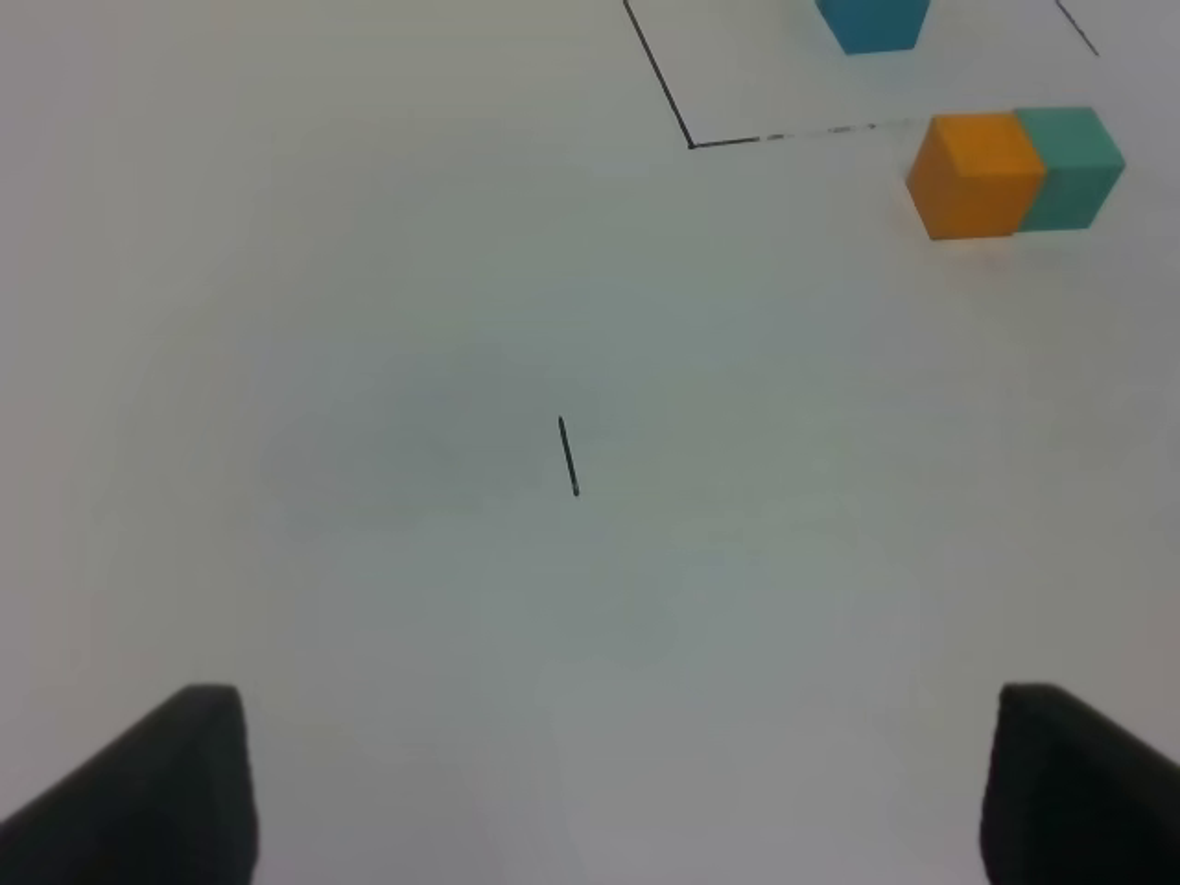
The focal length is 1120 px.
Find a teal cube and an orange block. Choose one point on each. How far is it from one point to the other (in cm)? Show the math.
Teal cube: at (1083, 161), depth ≈ 49.7 cm
Orange block: at (978, 176), depth ≈ 49.4 cm
Offset in the image plane ≈ 4.7 cm
Depth offset = 49.7 − 49.4 = 0.3 cm
Straight-line distance = √(offset in the image plane² + depth offset²) = √(4.7² + 0.3²) = 4.7 cm
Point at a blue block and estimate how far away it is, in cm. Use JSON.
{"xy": [867, 26], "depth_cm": 58.0}
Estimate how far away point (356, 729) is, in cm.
36.8
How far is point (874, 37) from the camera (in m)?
0.585
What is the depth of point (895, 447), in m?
0.447
